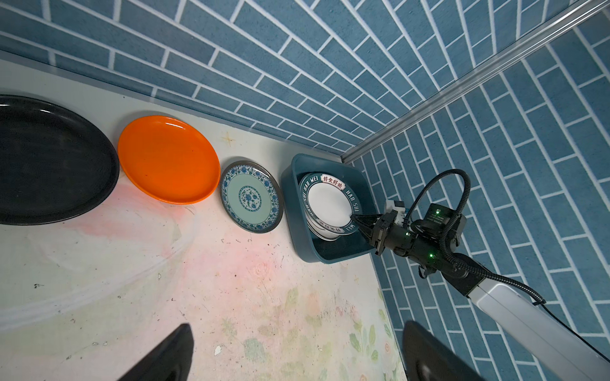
If the orange plate near x=168, y=157 is the target, which direction of camera turn would correct the aim, right or left?
=> Left.
Is less or more of the black plate near x=58, y=155 found on the photo's right half than on its left half?
=> Less.
